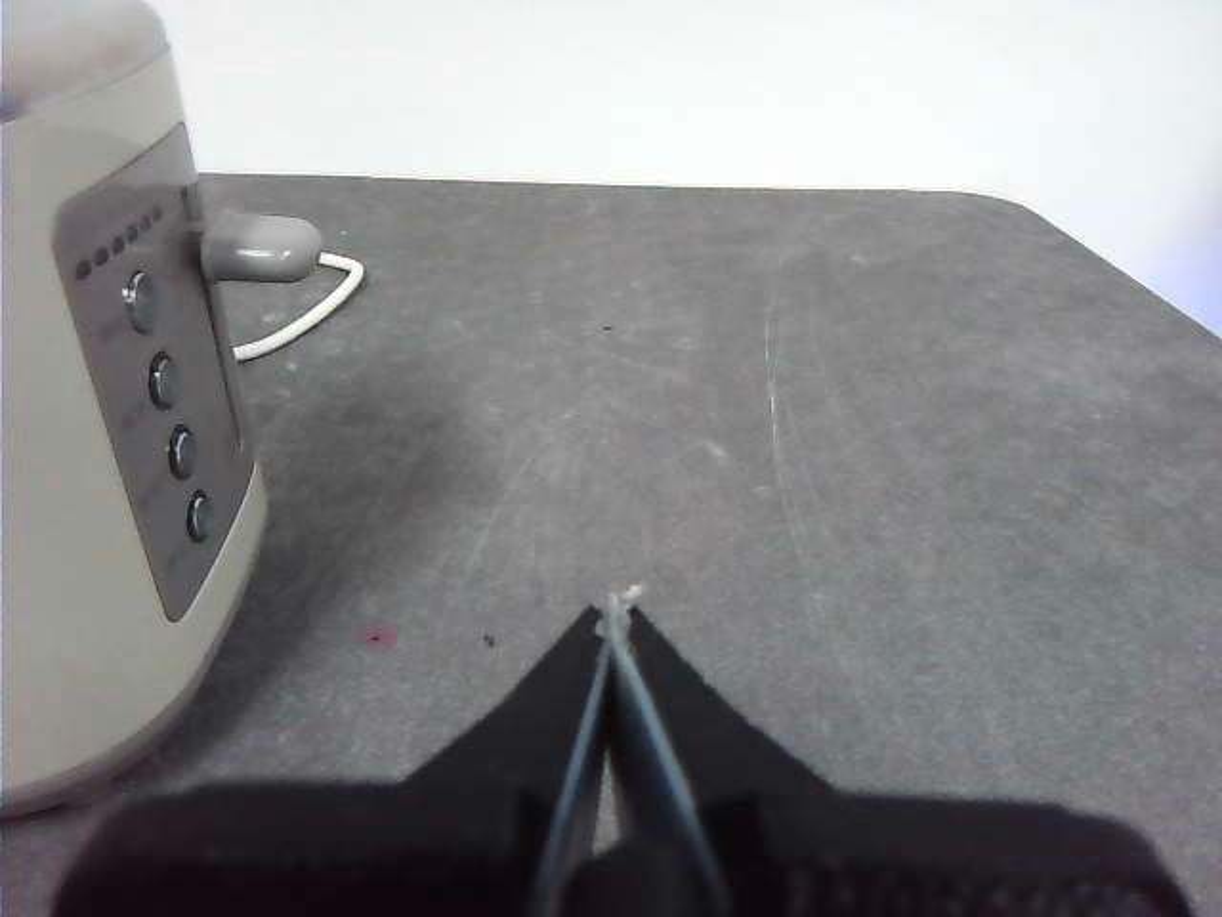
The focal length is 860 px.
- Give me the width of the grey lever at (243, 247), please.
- About 17 mm.
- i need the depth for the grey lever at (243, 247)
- About 223 mm.
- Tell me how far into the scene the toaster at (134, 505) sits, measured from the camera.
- About 199 mm.
